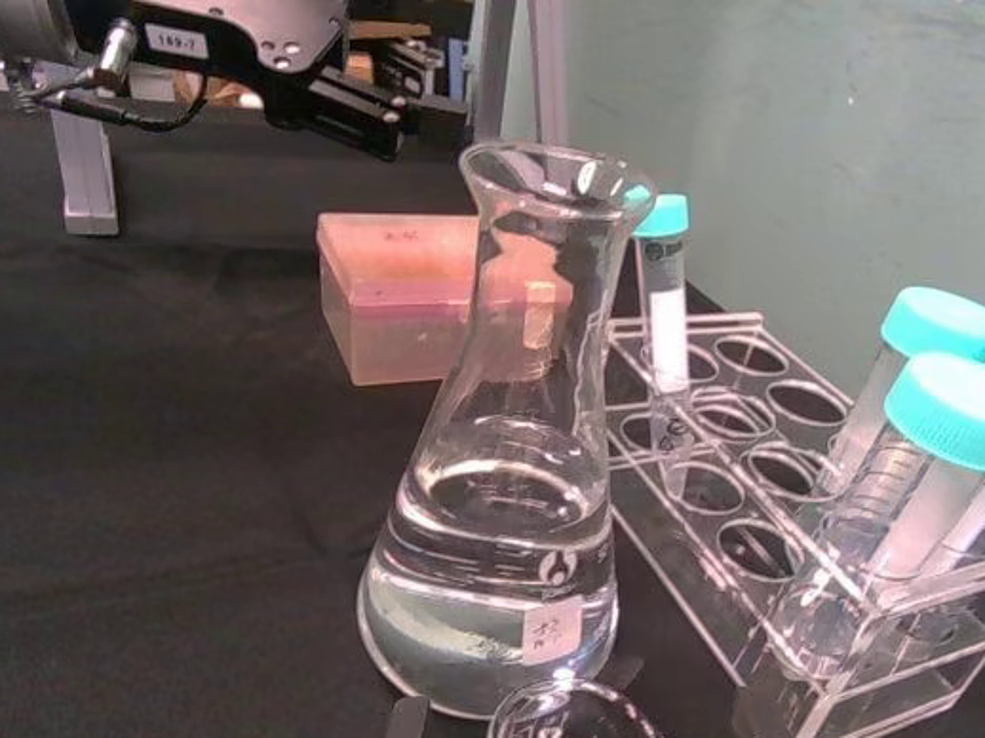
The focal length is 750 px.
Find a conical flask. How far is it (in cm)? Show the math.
Location: (485, 598)
Endpoints: (476, 718), (533, 144)
Size in pixels = sqrt((533 - 476)**2 + (718 - 144)**2) = 577 px
Physical size ~ 15.9 cm
Distance from the camera = focal length * physical size / size in pixels = 750 * 15.9 / 577 = 20.7 cm
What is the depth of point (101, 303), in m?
0.376
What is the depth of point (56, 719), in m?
0.203
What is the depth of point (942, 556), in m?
0.208
